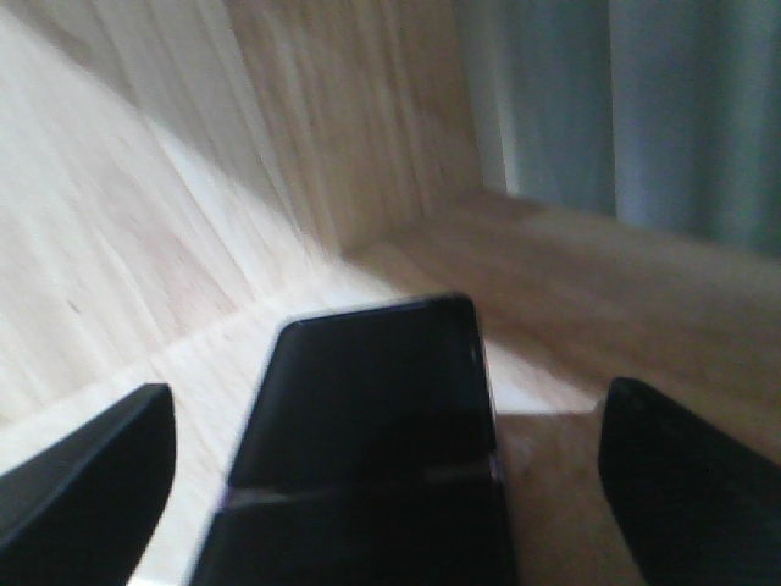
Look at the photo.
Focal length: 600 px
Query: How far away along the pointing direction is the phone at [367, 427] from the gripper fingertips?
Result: 17 mm.
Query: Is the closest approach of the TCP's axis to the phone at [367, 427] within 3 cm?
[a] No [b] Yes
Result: [b] Yes
